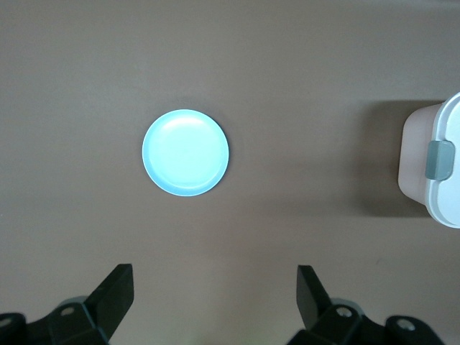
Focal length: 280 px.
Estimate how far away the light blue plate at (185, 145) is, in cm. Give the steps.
True size ≈ 18.5 cm
Edge pixels: (154, 122), (216, 183)
Apparent size = √((216 − 154)² + (183 − 122)²) = 87 px
Depth = focal length × true size ÷ apparent size = 280 × 18.5 ÷ 87 = 59.5 cm
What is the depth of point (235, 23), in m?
0.569
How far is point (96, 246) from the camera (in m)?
0.654
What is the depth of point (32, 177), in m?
0.629
